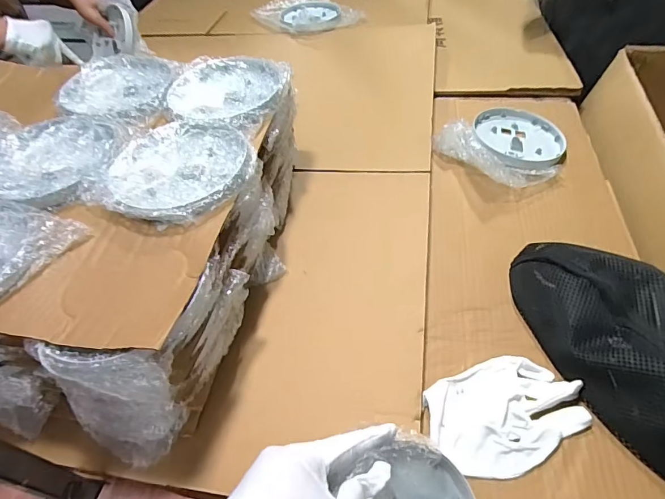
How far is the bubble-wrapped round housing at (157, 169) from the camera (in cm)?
41.5
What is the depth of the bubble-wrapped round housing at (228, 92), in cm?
50.6
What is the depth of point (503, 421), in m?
0.38
